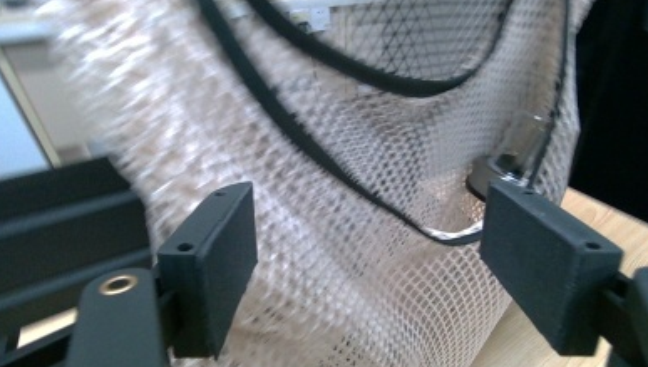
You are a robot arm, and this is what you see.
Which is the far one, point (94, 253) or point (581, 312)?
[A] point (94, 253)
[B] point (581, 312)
A
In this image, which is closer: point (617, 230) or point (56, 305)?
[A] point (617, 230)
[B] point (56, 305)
B
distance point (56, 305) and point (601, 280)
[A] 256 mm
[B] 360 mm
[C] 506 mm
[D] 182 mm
D
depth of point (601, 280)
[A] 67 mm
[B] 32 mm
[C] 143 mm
A
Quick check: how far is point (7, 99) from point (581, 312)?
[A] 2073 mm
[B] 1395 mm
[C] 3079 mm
B
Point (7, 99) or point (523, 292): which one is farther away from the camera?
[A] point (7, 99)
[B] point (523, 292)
A
